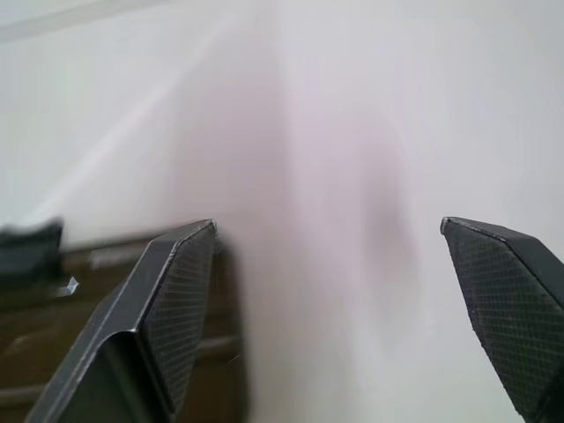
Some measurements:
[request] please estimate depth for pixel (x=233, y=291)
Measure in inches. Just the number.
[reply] 5.2
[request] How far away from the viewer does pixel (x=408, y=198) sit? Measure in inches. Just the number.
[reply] 5.3
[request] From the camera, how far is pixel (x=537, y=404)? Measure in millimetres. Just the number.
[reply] 63
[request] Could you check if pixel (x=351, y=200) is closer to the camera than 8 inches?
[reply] yep
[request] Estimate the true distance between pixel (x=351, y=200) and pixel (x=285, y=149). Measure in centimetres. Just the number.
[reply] 3.5
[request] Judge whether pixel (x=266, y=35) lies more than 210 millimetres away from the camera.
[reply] nope
